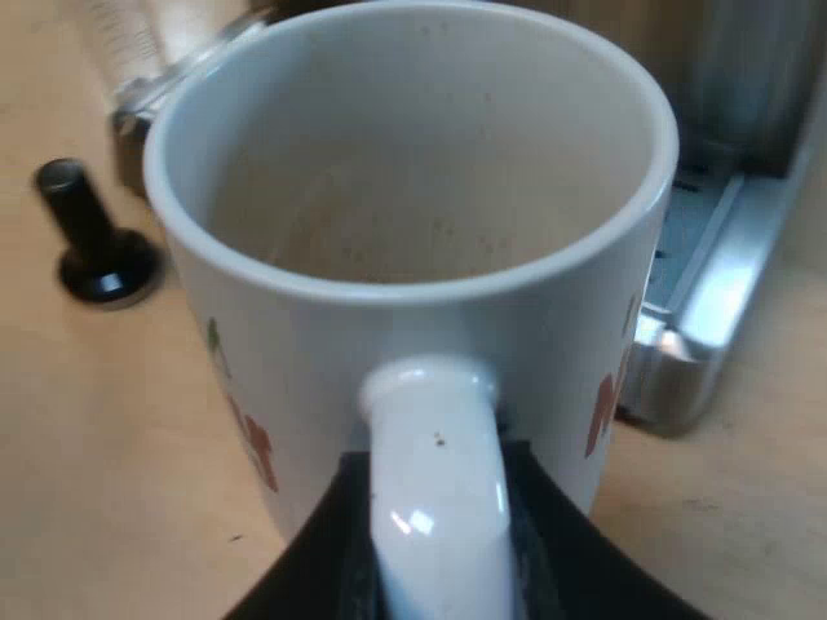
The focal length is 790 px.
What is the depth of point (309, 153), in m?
0.16
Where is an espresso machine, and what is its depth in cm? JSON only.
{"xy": [737, 65], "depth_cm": 34.8}
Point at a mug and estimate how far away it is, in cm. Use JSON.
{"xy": [408, 194], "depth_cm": 17.5}
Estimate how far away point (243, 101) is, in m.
0.14
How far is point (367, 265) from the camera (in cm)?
18.1
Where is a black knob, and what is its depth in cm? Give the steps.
Location: (110, 265)
Opposite edges: (35, 181), (137, 299)
Apparent size = sqrt((137 - 35)**2 + (299 - 181)**2) = 156 px
Real size ~ 7.3 cm
Depth = focal length * real size / apparent size = 790 * 7.3 / 156 = 37.0 cm
